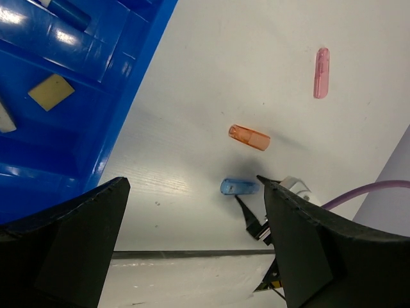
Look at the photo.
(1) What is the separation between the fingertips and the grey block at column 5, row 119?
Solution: Something like 7.1 inches.
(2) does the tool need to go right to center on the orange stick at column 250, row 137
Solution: yes
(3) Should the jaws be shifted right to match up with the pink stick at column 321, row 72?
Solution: yes
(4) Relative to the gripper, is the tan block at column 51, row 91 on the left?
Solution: yes
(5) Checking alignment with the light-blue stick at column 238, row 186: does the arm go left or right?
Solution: Looks like right.
